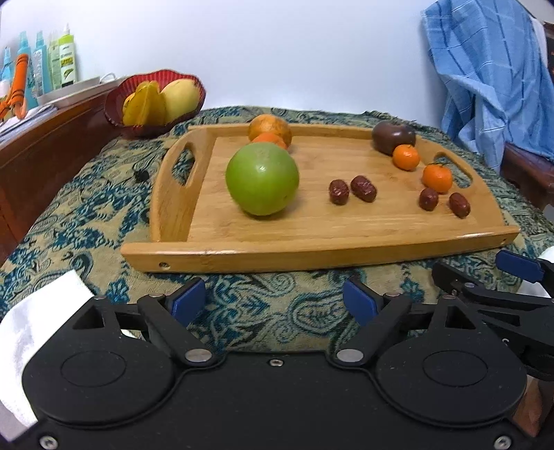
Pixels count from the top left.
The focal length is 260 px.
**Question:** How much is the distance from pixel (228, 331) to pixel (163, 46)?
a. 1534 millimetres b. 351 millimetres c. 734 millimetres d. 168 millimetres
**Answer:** c. 734 millimetres

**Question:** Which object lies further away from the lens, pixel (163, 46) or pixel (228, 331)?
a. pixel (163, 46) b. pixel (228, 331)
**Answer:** a. pixel (163, 46)

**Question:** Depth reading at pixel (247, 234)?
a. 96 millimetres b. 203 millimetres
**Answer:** b. 203 millimetres

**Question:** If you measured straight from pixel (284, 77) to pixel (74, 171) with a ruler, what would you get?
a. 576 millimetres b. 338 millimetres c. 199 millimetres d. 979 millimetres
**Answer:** a. 576 millimetres

